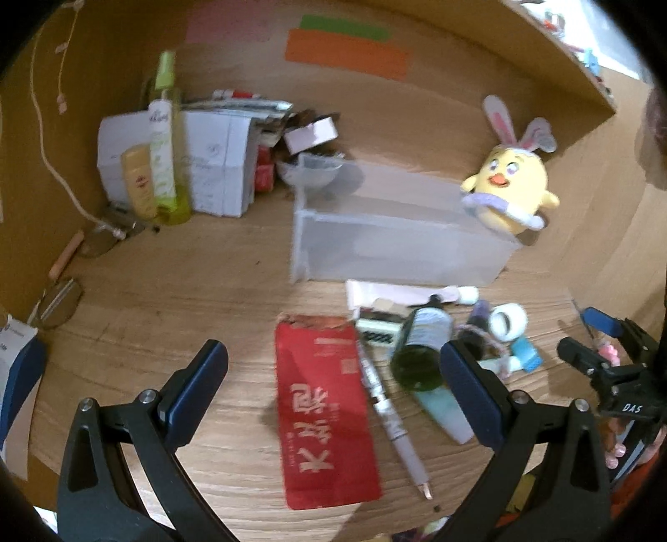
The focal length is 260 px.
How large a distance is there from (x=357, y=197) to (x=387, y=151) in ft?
0.493

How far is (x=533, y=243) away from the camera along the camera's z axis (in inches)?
16.31

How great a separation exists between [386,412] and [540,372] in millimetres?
213

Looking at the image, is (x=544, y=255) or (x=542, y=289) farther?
(x=544, y=255)

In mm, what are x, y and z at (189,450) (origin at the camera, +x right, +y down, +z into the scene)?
(-95, 121, 118)

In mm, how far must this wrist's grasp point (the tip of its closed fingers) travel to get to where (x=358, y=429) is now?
66

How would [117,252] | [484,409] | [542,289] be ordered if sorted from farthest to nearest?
[542,289]
[117,252]
[484,409]

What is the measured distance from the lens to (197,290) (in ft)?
0.718

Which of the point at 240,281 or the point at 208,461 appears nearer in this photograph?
the point at 208,461

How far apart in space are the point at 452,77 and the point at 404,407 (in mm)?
507

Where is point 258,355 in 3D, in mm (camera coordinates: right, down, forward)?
(-58, 68, 187)

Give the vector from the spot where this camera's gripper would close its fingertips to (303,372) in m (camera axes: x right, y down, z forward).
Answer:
(-0.019, 0.032, 0.025)

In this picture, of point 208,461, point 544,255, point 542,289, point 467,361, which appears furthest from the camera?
point 544,255

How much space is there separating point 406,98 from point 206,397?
483 millimetres

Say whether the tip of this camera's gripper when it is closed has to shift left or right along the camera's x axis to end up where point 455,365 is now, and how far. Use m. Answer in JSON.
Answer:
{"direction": "right", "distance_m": 0.051}

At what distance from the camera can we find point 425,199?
36.6cm

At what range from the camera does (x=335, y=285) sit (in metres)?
0.258

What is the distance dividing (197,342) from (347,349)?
4.77 inches

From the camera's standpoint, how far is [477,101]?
355 mm

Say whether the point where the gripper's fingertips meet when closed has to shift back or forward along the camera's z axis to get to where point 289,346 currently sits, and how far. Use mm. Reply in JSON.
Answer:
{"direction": "forward", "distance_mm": 35}

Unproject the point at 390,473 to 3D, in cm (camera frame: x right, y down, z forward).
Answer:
(4.0, 14.2, 13.3)

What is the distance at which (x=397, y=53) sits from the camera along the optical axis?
30.5cm

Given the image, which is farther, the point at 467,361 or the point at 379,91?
the point at 379,91

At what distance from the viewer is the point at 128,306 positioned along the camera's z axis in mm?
184

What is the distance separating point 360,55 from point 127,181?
15.67 inches

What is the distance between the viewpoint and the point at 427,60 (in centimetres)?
30.9

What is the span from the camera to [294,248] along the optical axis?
0.222 metres
